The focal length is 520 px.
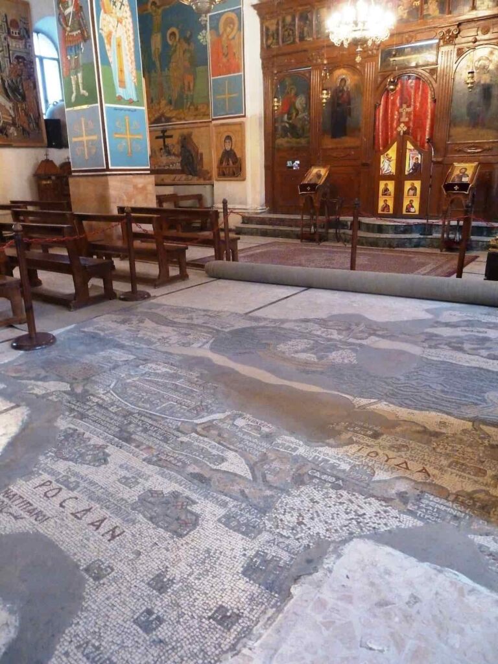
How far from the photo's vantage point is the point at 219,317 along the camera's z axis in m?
5.69

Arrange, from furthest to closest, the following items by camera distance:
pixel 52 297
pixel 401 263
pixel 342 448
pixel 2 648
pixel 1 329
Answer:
pixel 401 263
pixel 52 297
pixel 1 329
pixel 342 448
pixel 2 648

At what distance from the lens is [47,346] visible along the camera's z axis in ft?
15.9

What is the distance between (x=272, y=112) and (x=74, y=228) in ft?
27.0

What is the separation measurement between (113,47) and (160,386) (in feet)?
26.1

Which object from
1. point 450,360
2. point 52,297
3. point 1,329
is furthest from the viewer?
point 52,297

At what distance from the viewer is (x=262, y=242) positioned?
37.9 ft

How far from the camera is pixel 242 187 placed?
44.0ft

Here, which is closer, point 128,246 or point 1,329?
point 1,329

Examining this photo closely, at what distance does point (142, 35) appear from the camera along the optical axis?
14.7 m

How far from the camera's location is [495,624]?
1.81 metres

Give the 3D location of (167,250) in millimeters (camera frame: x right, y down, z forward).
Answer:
(-1174, -1174, 7492)

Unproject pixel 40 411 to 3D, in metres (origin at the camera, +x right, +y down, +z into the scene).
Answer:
(-1.42, 0.54, 3.53)

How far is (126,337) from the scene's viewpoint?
200 inches

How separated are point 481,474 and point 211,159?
501 inches

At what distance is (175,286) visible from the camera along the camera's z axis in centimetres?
721

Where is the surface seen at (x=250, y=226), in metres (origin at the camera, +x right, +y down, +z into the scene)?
(0.04, -2.57, 12.66)

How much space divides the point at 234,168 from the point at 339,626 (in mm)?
12824

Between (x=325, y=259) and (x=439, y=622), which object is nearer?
(x=439, y=622)

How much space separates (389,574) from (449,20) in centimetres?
1131

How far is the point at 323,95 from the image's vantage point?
11648 mm

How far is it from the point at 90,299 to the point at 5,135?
30.5 feet

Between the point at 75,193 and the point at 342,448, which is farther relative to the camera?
the point at 75,193
